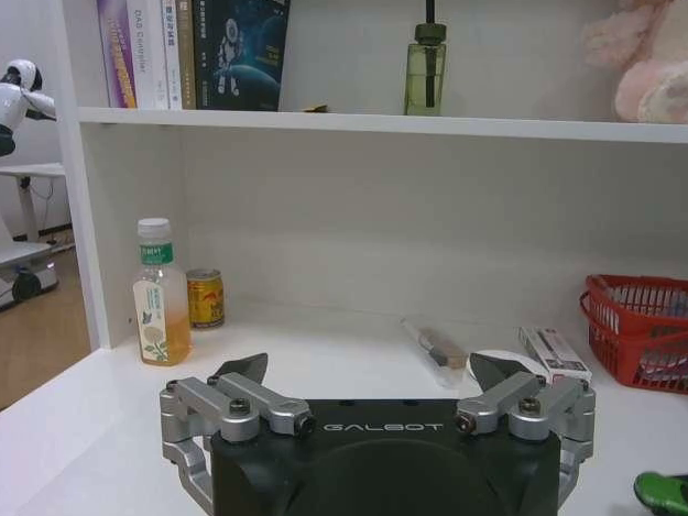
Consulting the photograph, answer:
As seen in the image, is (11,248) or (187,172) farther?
(11,248)

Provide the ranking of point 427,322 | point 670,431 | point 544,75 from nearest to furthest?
point 670,431, point 544,75, point 427,322

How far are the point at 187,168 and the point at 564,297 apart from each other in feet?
2.331

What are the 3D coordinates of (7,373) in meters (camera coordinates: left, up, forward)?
(1.482, -0.509, 1.901)

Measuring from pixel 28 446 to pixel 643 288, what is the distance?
871mm

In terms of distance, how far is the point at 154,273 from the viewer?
0.581m

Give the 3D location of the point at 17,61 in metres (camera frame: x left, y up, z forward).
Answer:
(1.991, 1.201, 2.655)

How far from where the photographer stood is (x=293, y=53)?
715 mm

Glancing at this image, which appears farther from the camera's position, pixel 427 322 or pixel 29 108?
pixel 29 108

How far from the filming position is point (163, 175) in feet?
2.456

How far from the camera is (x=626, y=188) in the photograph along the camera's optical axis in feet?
2.218

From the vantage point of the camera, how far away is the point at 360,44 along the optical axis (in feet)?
2.272

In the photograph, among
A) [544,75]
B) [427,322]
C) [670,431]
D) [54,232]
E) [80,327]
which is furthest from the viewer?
[54,232]

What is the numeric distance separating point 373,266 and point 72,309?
7.948ft

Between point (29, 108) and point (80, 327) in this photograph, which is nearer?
point (80, 327)

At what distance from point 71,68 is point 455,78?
536 mm

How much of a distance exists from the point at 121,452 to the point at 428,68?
558mm

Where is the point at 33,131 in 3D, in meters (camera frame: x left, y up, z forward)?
(2.674, 1.092, 3.742)

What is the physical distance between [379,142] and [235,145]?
257mm

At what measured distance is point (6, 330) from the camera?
7.474ft

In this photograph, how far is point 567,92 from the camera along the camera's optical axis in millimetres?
657

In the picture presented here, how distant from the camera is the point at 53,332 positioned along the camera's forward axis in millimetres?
2268

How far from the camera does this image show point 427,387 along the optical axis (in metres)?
0.581
